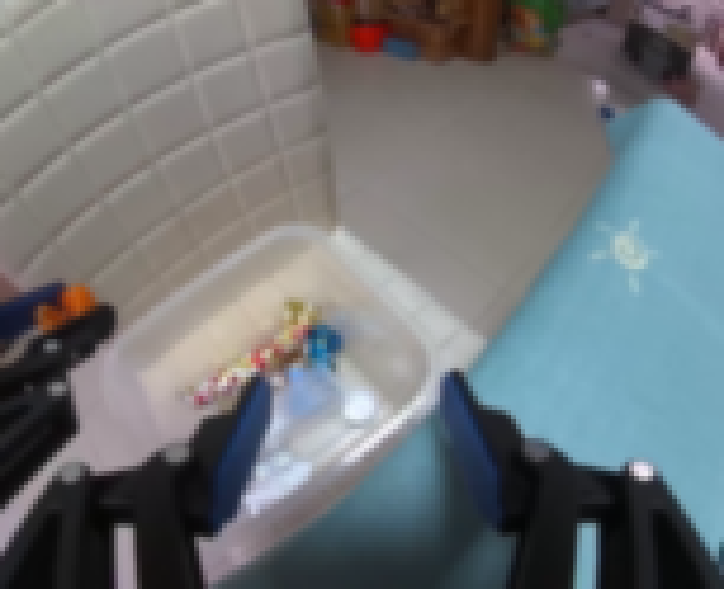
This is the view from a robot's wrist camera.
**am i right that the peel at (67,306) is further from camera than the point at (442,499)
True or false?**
true

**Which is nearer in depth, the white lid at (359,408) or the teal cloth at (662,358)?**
teal cloth

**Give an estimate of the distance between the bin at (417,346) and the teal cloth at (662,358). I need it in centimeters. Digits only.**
19.8

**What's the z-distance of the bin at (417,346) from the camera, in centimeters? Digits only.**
30.7

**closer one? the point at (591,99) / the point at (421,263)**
point at (421,263)

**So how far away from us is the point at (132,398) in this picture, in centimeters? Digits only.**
32.6

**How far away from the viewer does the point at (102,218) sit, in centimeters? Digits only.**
29.6

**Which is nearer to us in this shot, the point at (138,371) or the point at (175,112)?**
point at (175,112)

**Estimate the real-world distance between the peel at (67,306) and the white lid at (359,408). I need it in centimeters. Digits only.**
33.2

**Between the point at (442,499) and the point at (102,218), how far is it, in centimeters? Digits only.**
36.0

